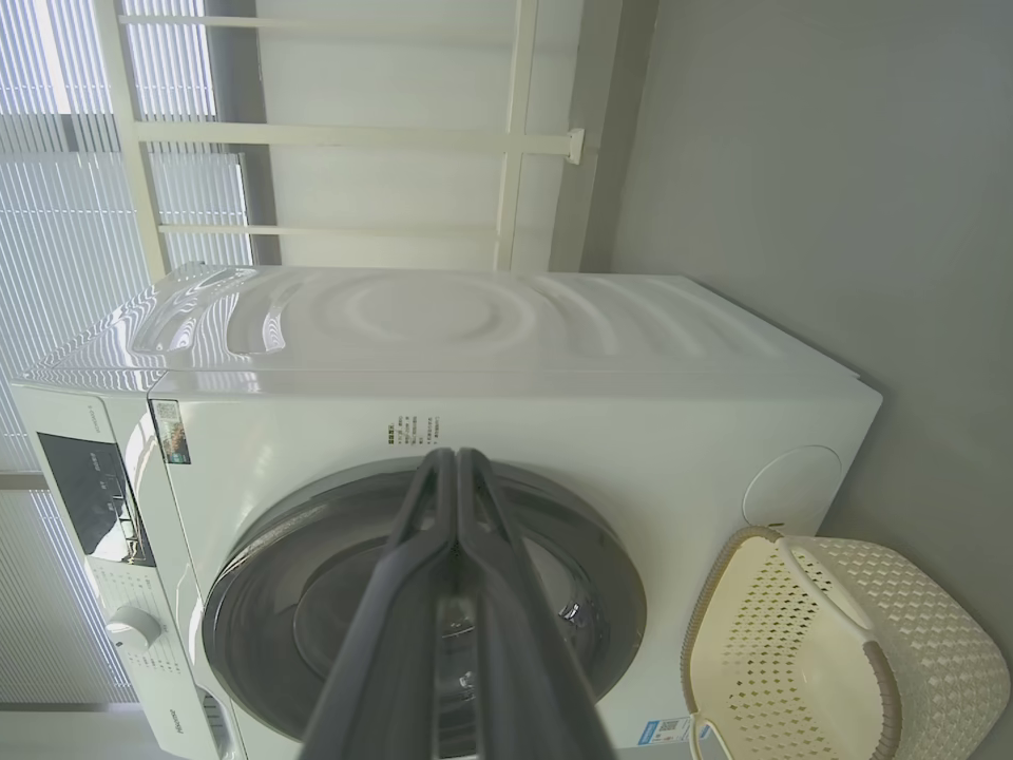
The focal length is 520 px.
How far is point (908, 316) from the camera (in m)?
0.491
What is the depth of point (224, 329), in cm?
57.1
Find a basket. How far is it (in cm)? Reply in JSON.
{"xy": [843, 668], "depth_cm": 56.6}
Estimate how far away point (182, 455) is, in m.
0.472
